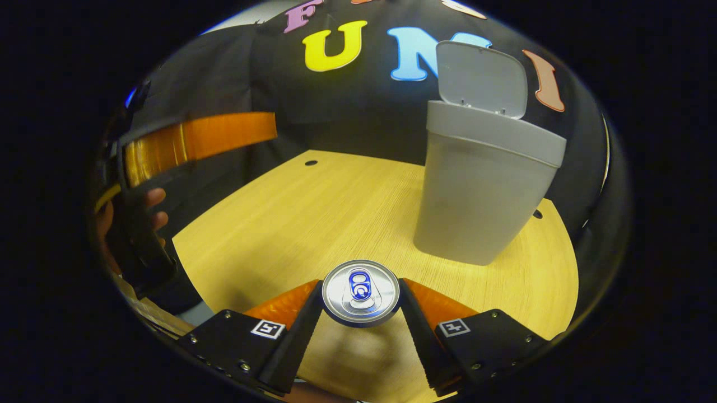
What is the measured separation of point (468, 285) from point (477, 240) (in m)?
0.096

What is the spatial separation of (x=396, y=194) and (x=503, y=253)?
1.109 feet

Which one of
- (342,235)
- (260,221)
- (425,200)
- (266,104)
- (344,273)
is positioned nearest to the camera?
(344,273)

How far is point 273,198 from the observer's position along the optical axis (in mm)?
515

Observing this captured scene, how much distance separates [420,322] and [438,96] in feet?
1.908

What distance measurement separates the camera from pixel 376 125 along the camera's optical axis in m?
0.569

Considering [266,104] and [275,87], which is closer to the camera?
[275,87]

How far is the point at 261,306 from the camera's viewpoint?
8.8 centimetres

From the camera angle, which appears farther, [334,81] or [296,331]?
[334,81]

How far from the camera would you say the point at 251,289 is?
0.857 feet

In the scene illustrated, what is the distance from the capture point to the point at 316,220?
16.68 inches

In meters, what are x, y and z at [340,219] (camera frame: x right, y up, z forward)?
(-0.047, -0.036, 0.424)

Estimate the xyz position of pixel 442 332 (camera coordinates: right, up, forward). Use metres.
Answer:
(0.041, -0.071, 0.060)

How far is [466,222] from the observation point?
0.790 ft

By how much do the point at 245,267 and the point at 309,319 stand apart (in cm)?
30.5

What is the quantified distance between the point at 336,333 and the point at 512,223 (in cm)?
32.8

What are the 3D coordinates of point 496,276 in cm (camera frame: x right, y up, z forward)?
(27.1, -15.7, 25.1)

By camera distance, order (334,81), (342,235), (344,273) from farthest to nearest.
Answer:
(334,81)
(342,235)
(344,273)

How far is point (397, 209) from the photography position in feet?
1.456

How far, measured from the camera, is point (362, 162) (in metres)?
0.670

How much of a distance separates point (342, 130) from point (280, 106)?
1.155 ft

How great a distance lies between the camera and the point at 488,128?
0.144m

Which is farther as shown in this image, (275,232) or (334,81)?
(334,81)
